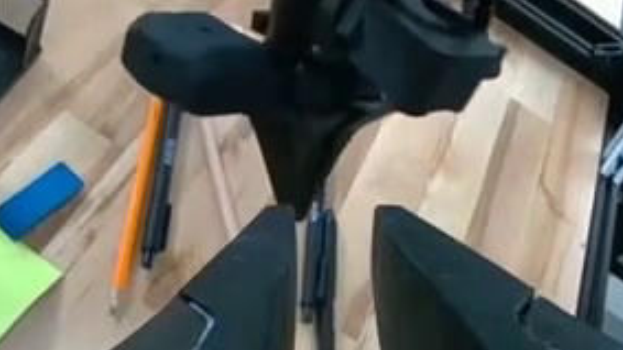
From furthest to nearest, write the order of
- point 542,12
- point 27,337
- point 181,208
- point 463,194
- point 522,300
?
point 542,12 > point 463,194 > point 181,208 > point 27,337 > point 522,300

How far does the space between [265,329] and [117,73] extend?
408mm

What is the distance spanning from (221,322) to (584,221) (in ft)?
1.793

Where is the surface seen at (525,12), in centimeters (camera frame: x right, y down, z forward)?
(19.6, -15.1, 65.6)

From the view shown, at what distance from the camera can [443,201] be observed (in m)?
0.516

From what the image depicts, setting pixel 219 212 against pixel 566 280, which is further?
pixel 566 280

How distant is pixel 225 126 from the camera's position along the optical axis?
1.526 feet

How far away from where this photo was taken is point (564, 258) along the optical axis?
0.537m

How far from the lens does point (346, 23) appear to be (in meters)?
0.271

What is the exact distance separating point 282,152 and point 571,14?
49.6 centimetres

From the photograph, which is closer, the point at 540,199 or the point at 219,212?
the point at 219,212

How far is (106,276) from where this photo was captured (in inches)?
15.05

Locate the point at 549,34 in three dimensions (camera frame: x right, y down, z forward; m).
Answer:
(0.219, -0.131, 0.659)

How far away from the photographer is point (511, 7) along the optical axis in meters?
0.654

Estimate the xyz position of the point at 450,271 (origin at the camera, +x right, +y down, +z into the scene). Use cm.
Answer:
(1.5, 1.1, 8.2)

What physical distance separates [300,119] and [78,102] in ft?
0.651

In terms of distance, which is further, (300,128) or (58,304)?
(58,304)

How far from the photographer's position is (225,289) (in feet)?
0.251

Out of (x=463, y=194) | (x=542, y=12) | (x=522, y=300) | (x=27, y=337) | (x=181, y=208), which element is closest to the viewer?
(x=522, y=300)

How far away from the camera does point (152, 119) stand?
44.1 centimetres

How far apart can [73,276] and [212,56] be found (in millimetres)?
164

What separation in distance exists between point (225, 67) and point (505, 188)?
0.329 m

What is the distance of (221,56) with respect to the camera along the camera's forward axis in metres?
0.279
